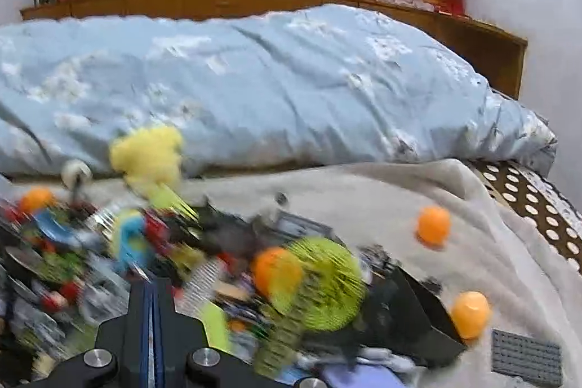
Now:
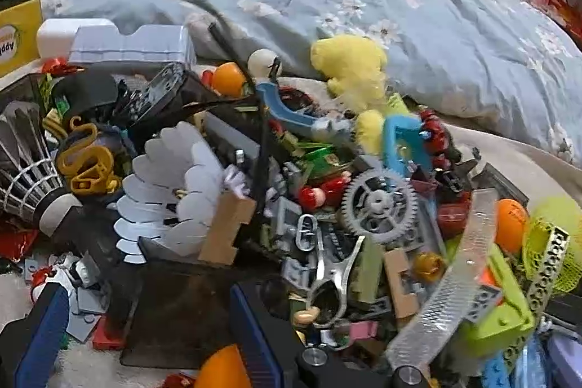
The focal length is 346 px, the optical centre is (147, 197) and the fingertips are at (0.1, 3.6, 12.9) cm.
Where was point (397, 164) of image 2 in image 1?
[122, 263]
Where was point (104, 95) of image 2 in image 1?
out of view
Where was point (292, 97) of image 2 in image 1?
[76, 209]
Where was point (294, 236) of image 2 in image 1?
[41, 333]
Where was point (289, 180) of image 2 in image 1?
[36, 294]
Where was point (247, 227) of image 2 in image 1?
[2, 335]
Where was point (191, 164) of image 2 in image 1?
out of view
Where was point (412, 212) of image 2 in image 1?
[126, 300]
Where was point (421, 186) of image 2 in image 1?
[135, 278]
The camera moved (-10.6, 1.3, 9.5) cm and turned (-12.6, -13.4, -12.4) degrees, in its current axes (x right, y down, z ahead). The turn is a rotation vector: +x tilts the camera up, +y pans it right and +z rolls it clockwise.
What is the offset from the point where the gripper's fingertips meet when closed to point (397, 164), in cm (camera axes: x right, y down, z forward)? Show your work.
Match in image 1: (122, 263)
Lens distortion: too large to triangulate
Depth ≈ 15.8 cm
Right of the camera ≈ 14.2 cm
Down from the camera ≈ -1.9 cm
From the fingertips = (right, down, depth) - fingertips = (14.2, -1.9, 15.8) - (0.1, 3.6, 12.9) = (14.1, -5.5, 2.9) cm
Between the fingers? no
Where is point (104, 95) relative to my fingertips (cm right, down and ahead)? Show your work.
Match in image 1: out of view, so can't triangulate
Depth ≈ 24.6 cm
Right of the camera ≈ -3.2 cm
Down from the camera ≈ -7.5 cm
From the fingertips = (right, down, depth) - fingertips = (-3.2, -7.5, 24.6) - (0.1, 3.6, 12.9) = (-3.3, -11.1, 11.7) cm
Between the fingers? no
